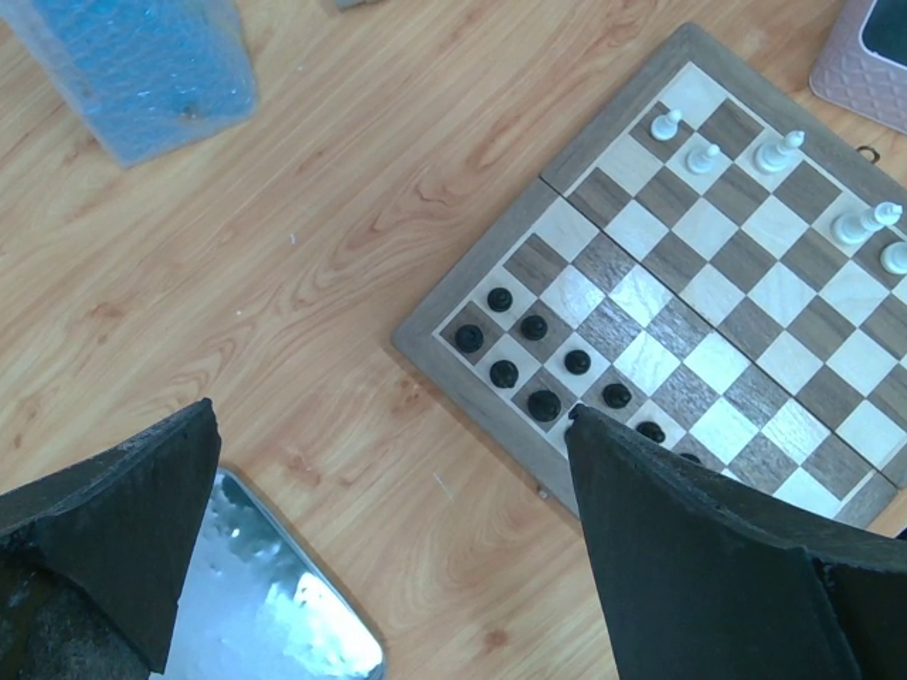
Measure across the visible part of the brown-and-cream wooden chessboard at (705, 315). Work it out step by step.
Actual size ≈ 28.6 cm
Endpoints: (546, 168), (896, 491)
Size in the image = √((896 − 546)² + (491 − 168)²) = 476 px
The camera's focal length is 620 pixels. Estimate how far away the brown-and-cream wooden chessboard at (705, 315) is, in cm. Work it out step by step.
Depth = focal length × actual size ÷ size in the image = 620 × 28.6 ÷ 476 = 37.3 cm
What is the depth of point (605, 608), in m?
0.123
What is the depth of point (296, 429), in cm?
42.2
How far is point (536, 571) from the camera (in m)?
0.400
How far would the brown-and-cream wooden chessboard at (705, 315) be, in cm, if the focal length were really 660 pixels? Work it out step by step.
Depth = focal length × actual size ÷ size in the image = 660 × 28.6 ÷ 476 = 39.7 cm
